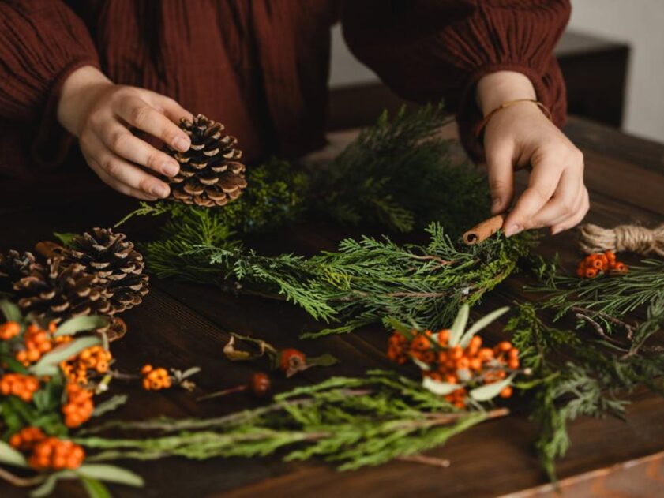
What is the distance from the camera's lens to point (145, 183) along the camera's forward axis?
947 millimetres

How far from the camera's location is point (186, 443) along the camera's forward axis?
657 mm

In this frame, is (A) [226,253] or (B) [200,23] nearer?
(A) [226,253]

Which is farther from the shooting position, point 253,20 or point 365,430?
point 253,20

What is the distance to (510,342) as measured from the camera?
817 mm

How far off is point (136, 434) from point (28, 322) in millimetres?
133

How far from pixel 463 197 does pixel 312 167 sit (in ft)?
0.99

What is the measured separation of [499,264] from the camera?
0.95m

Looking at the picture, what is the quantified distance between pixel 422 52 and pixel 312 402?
0.71 m

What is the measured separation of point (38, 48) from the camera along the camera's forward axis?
3.59ft

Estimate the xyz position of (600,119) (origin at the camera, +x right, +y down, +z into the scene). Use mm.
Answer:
(700, -338, 2329)

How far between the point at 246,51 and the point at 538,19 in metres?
0.42

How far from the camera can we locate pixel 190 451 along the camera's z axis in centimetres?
64

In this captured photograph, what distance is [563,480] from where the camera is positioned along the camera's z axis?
63 centimetres

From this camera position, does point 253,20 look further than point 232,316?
Yes

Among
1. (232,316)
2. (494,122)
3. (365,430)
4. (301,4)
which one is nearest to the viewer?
(365,430)

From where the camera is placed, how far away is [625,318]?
0.88m

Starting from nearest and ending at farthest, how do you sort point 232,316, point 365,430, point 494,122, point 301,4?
point 365,430
point 232,316
point 494,122
point 301,4

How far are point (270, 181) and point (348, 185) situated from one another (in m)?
0.12

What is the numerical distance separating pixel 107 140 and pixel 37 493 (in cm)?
48

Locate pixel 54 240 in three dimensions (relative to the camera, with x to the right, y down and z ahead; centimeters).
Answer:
(-34, -1, 106)

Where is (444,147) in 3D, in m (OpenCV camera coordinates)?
(0.16, -0.14, 1.23)

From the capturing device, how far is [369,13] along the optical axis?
1.37 metres
